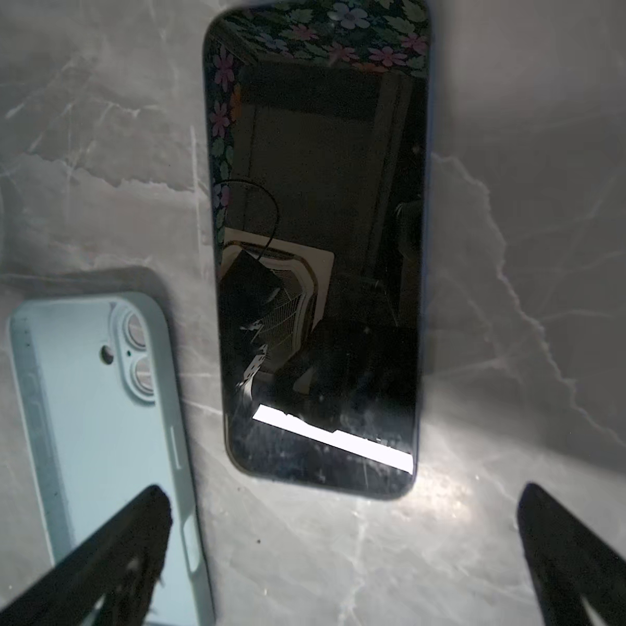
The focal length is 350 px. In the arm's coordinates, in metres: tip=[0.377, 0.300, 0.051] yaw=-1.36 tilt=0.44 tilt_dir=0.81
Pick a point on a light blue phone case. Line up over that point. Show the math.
Light blue phone case: pixel (99, 407)
Where the gripper would land: (357, 444)
Error right in the picture ≈ -0.114 m
Error up in the picture ≈ 0.002 m
Picture right, in the arm's axes = (cos(yaw), sin(yaw)) = (cos(-1.36), sin(-1.36)) = (0.209, -0.978)
Picture up, in the arm's axes = (-sin(yaw), cos(yaw)) = (0.978, 0.209)
Move = error right · picture right + error up · picture up = -0.114 · (0.209, -0.978) + 0.002 · (0.978, 0.209) = (-0.022, 0.112) m
New position = tip + move = (0.377, 0.300) + (-0.022, 0.112) = (0.355, 0.412) m
Length of the move = √((-0.022)² + 0.112²) = 0.114 m
Lined up before moving (within 0.02 m)? 0.114 ≥ 0.02, so no
